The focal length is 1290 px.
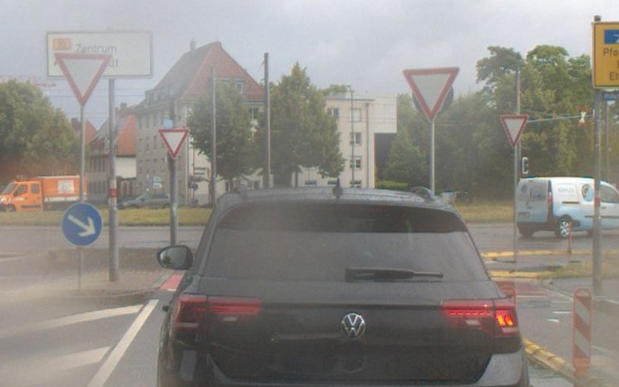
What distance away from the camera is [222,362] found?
18.4ft

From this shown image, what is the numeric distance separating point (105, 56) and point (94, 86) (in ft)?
13.9

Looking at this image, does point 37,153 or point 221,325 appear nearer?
point 221,325

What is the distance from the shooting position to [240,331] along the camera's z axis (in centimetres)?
574

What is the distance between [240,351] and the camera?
5.71 meters

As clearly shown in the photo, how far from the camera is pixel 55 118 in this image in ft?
58.6

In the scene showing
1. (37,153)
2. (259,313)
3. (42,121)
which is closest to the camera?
(259,313)

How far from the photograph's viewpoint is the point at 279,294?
224 inches

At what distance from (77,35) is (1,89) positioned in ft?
5.19

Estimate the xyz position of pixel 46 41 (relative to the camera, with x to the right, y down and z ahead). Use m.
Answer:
(-4.53, -2.49, 22.01)

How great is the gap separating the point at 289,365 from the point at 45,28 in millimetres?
17035

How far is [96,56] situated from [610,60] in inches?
350

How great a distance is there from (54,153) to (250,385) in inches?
499

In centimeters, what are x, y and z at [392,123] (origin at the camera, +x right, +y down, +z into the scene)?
(118, -96, 1840)

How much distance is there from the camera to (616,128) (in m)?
11.1

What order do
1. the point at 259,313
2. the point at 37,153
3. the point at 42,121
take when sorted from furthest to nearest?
the point at 42,121 > the point at 37,153 > the point at 259,313

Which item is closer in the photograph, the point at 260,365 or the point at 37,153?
the point at 260,365

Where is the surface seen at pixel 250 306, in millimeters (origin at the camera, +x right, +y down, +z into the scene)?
(-263, 478, 5699)

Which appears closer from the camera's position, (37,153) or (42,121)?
(37,153)

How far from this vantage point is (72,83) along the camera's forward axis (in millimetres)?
18015

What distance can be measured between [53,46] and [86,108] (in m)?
4.24

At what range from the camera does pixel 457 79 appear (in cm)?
1822

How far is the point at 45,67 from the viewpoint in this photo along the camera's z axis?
21598mm
